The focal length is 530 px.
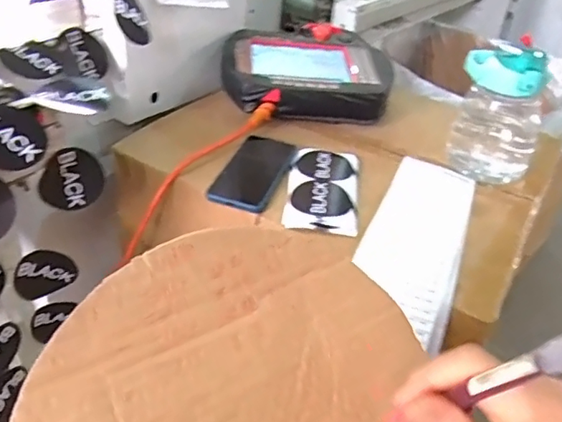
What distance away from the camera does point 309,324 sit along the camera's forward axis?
313 mm

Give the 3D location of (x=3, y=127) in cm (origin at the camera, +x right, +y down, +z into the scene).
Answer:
(-27.4, -8.3, 52.6)

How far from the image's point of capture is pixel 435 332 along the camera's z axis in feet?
1.858

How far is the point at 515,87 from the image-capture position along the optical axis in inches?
27.45

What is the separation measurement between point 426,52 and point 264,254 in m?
1.427

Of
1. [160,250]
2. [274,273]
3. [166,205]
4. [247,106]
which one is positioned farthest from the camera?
[247,106]

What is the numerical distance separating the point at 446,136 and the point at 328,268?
1.851ft

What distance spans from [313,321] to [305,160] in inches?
18.02

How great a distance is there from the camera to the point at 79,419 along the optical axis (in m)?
0.248

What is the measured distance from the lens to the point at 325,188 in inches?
27.27

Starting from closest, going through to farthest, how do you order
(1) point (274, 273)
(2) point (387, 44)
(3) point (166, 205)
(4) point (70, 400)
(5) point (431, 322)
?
(4) point (70, 400) < (1) point (274, 273) < (5) point (431, 322) < (3) point (166, 205) < (2) point (387, 44)

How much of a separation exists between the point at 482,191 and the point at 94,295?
0.602 metres

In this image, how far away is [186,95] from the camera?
90.4 cm

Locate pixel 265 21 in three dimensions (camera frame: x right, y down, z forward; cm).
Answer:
(-3.2, -39.8, 111.7)

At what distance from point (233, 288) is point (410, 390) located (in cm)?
10.8

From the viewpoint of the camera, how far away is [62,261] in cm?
65.8

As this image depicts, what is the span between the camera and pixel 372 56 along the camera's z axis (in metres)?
0.924

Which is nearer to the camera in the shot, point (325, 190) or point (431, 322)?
point (431, 322)

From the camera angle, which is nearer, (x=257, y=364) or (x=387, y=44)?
(x=257, y=364)

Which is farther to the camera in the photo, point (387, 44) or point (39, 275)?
point (387, 44)

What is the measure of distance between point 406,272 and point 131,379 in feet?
1.308

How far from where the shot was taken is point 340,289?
0.326 metres

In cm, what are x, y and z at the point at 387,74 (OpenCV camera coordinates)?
(17.3, -22.0, 86.3)
